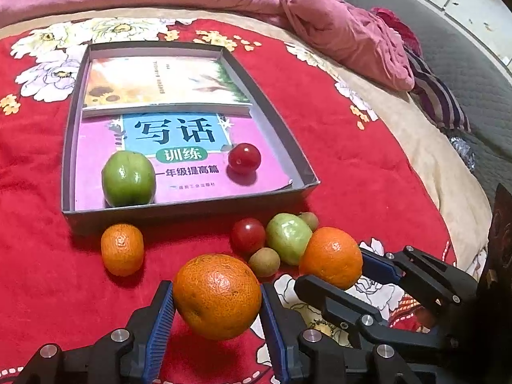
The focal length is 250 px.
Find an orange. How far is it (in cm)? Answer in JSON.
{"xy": [216, 291], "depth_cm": 9.9}
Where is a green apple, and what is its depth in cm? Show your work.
Location: (288, 232)
Edges: (278, 254), (296, 215)
Span in pixels = √((296 − 278)² + (254 − 215)²) = 43 px
True span ≈ 3.8 cm
Distance from the camera = focal length × true span ÷ span in pixels = 250 × 3.8 ÷ 43 = 22.1 cm
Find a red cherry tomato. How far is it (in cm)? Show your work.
Location: (245, 158)
Edges: (233, 170), (256, 147)
Span in pixels = √((256 − 233)² + (170 − 147)²) = 33 px
True span ≈ 3.1 cm
Distance from the camera = focal length × true span ÷ span in pixels = 250 × 3.1 ÷ 33 = 23.5 cm
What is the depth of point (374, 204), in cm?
28.4
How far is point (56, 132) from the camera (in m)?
0.210
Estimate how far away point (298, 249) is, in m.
0.204
